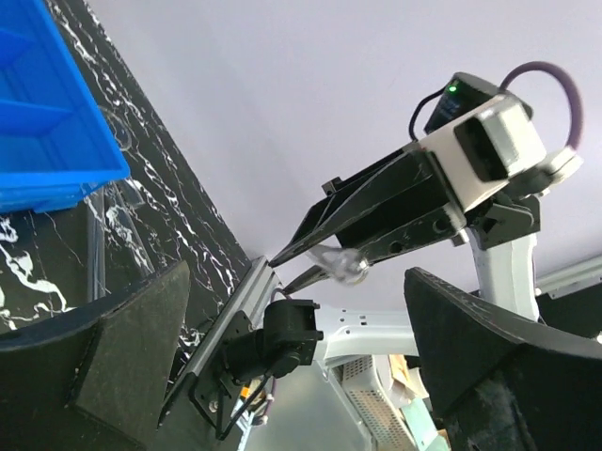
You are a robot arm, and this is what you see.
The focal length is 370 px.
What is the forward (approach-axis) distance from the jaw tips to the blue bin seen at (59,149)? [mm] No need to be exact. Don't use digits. two hundred forty-four millimetres
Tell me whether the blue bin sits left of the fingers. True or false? true
